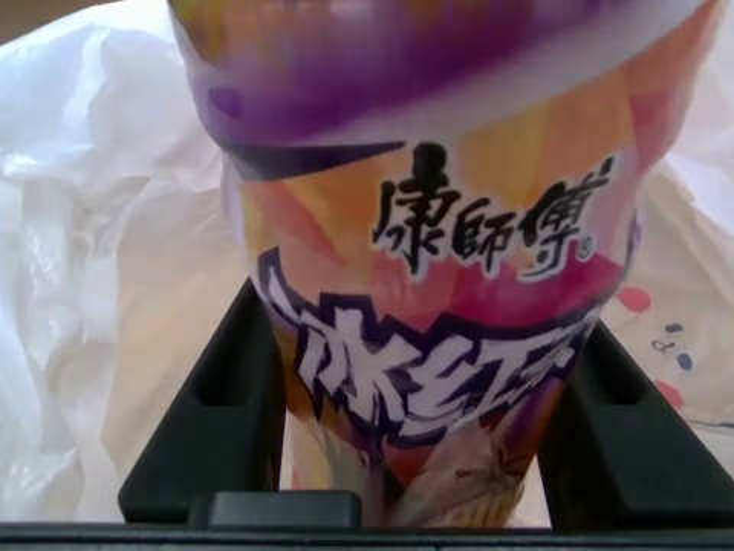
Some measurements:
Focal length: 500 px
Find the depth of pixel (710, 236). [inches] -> 7.7 in
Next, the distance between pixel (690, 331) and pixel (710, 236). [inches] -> 2.4 in
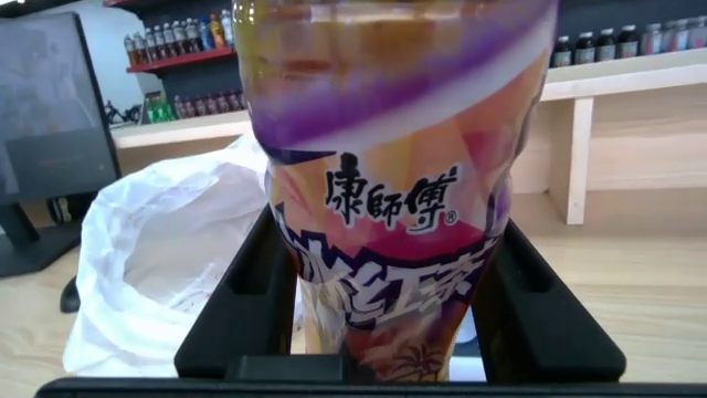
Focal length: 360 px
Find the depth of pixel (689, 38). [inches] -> 56.9 in
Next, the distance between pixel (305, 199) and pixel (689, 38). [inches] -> 80.0 in
